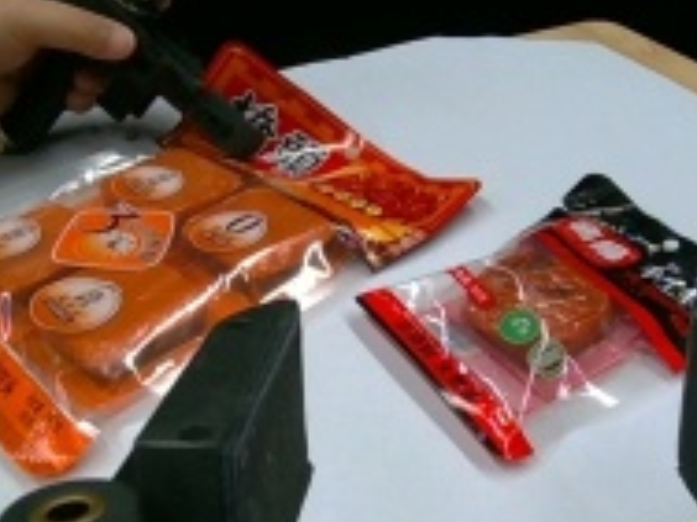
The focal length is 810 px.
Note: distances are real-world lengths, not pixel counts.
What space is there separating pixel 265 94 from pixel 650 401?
0.30 meters

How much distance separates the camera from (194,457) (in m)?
0.07

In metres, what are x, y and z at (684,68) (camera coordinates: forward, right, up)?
(0.609, 0.260, 0.150)

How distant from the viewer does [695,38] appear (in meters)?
1.48

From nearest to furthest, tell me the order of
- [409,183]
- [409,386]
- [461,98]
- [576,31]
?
[409,386] < [409,183] < [461,98] < [576,31]

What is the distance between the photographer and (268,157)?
1.539ft

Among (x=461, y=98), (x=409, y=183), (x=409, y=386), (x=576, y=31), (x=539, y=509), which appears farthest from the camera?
(x=576, y=31)

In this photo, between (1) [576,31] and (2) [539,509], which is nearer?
(2) [539,509]

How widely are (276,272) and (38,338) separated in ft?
0.34

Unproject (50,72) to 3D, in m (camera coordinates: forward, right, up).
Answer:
(0.471, -0.164, 0.105)

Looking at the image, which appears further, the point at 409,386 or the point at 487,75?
the point at 487,75

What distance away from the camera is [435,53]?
61.3cm

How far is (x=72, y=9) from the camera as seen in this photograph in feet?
1.46

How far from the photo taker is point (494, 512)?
0.27 metres

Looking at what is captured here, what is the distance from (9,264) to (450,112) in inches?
11.22

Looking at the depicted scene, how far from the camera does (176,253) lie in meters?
0.38

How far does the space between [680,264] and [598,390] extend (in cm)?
8.9

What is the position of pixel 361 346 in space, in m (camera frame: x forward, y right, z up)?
(0.349, 0.006, -0.037)

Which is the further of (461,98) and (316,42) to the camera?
(316,42)

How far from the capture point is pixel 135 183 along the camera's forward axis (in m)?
0.43

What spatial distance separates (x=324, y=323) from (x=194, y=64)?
7.88 inches

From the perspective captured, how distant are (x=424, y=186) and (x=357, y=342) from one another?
0.12 meters

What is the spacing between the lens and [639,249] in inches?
14.78
